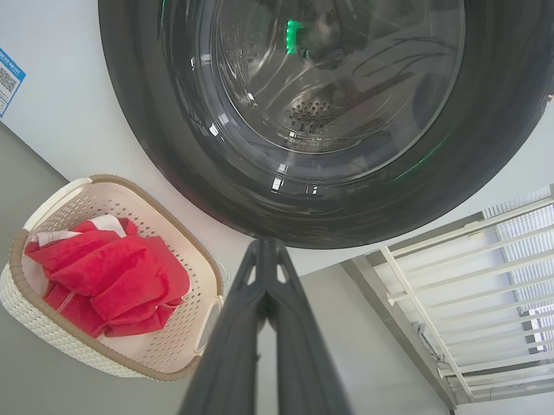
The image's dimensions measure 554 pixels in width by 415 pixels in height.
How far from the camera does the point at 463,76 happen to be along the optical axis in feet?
0.993

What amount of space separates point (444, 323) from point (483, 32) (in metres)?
2.015

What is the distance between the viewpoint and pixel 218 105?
37.9cm

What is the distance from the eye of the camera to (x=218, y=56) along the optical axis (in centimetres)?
35.9

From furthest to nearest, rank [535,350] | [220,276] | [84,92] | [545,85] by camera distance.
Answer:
1. [535,350]
2. [220,276]
3. [84,92]
4. [545,85]

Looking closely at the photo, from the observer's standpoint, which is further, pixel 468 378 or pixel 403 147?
pixel 468 378

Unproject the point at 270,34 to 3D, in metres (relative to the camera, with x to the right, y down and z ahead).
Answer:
(-0.008, -0.222, 0.351)

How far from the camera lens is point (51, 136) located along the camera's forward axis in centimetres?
42.5

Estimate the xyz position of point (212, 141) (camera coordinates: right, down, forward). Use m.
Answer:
(-0.087, -0.090, 0.379)

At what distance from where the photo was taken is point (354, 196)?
39.6 centimetres

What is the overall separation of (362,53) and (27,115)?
49.8cm

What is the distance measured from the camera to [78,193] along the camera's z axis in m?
0.372

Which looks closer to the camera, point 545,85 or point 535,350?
point 545,85

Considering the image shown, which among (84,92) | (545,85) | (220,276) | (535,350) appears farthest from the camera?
(535,350)

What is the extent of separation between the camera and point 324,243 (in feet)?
1.411

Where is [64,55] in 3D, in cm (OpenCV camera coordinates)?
(-28.2, -20.3, 34.6)

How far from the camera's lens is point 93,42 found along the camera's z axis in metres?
0.333

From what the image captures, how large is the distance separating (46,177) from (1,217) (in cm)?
10.3

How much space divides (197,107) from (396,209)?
30.0 centimetres

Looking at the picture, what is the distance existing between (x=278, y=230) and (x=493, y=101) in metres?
0.303

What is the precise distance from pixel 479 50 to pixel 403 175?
6.07 inches

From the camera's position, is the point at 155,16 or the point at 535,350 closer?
the point at 155,16

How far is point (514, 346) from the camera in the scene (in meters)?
1.853
